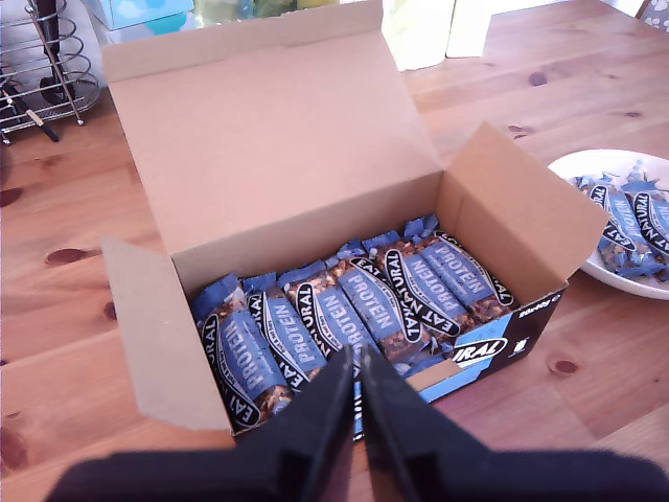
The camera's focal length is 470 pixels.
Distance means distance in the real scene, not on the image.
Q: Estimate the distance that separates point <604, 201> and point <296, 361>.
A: 34.1 cm
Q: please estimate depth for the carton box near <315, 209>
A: 36.1 cm
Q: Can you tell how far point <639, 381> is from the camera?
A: 36.6 cm
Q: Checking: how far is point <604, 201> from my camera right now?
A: 46.1 cm
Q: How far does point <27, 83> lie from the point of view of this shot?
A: 59.4 cm
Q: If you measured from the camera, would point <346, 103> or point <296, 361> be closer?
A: point <296, 361>
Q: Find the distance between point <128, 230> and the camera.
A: 47.2 cm
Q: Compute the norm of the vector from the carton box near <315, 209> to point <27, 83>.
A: 47.7 cm
